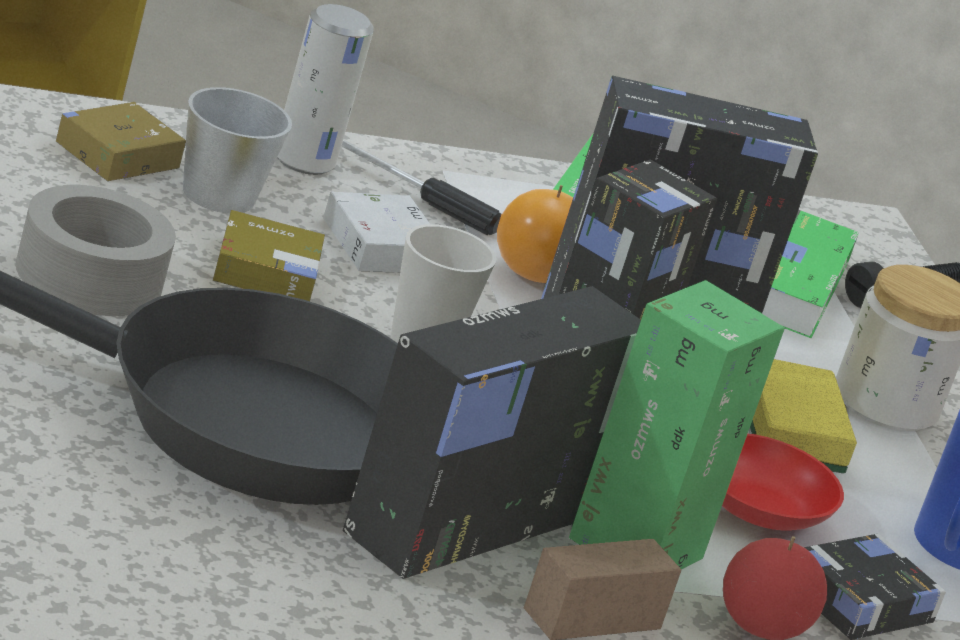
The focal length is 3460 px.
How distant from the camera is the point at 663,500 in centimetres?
238.3

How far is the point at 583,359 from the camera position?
7.726 feet

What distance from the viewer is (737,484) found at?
256.7 cm

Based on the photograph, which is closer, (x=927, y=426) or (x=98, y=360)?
(x=98, y=360)

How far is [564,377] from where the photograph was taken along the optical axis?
7.708 feet

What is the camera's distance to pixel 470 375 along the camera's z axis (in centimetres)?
227.1

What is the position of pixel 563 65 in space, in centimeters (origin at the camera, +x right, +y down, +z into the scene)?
(12.7, -38.7, 525.2)

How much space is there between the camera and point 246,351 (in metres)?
2.539

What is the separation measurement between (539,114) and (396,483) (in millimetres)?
3005

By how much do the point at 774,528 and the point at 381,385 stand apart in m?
0.304

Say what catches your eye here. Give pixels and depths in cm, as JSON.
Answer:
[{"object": "screwdriver", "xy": [443, 196], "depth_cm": 283.1}]

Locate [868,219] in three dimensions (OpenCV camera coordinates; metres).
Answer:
(0.344, -0.089, 3.060)

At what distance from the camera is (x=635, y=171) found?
253.1 centimetres

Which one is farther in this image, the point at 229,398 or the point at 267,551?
the point at 229,398

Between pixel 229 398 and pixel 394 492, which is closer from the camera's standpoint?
pixel 394 492

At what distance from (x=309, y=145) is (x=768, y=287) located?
0.417 m

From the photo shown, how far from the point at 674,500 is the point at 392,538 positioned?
199mm

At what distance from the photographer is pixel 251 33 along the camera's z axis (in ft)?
17.440
